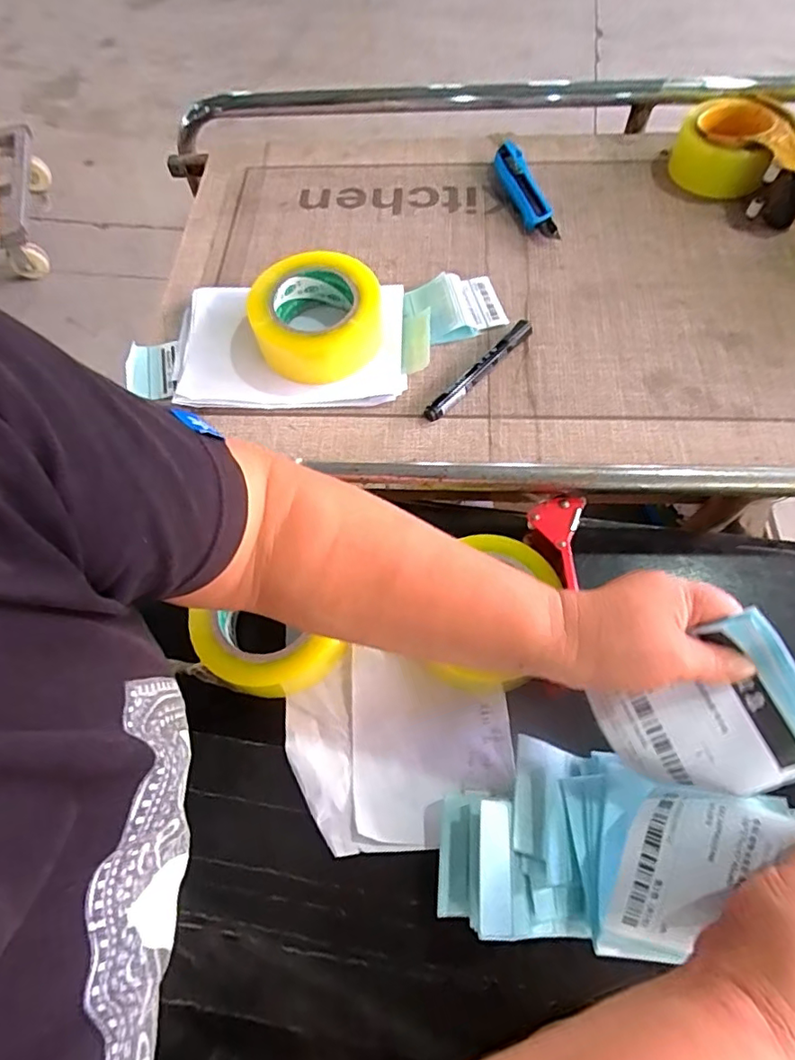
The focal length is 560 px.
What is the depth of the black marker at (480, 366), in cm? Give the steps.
Edge pixels: (426, 420), (530, 323)
Actual span across the view: about 13.4 cm
Span in pixels = sqrt((530 - 426)^2 + (420 - 323)^2) = 142 px
Distance from the camera = focal length * actual span / span in pixels = 560 * 13.4 / 142 = 52.8 cm
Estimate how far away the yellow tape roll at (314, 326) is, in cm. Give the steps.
Edge pixels: (245, 315), (381, 315)
Actual span across the view: about 13.1 cm
Span in pixels = 381 - 245 = 136 px
Distance from the camera = focal length * actual span / span in pixels = 560 * 13.1 / 136 = 53.9 cm
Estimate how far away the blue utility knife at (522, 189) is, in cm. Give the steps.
Edge pixels: (502, 142), (555, 238)
Actual span across the view: about 12.3 cm
Span in pixels = sqrt((555 - 502)^2 + (238 - 142)^2) = 110 px
Distance from the camera = focal length * actual span / span in pixels = 560 * 12.3 / 110 = 62.6 cm
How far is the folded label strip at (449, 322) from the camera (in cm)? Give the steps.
Edge pixels: (401, 366), (504, 311)
Actual span across the view: about 11.5 cm
Span in pixels = sqrt((504 - 401)^2 + (366 - 311)^2) = 117 px
Distance from the camera = focal length * actual span / span in pixels = 560 * 11.5 / 117 = 55.0 cm
